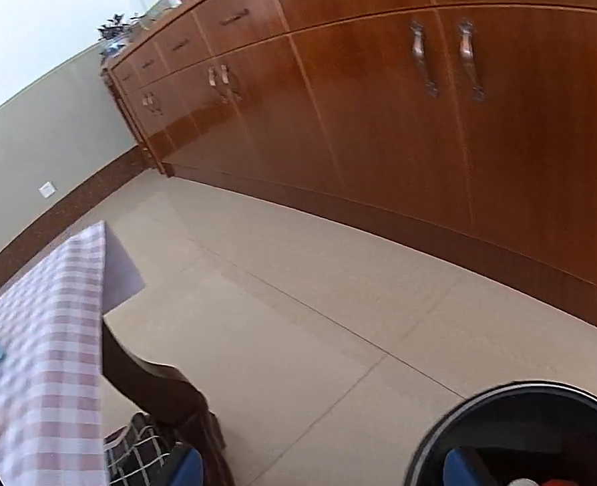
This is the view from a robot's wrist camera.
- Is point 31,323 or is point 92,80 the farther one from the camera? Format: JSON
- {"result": "point 92,80"}
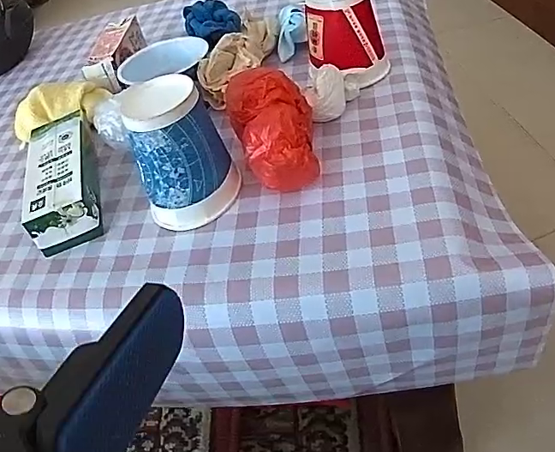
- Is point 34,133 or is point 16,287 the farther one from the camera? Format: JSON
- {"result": "point 34,133"}
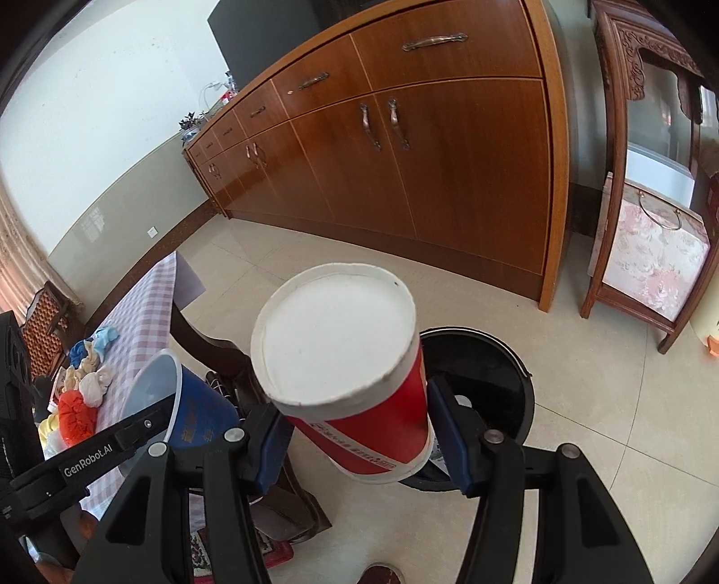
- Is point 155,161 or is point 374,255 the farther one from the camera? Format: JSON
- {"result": "point 155,161"}
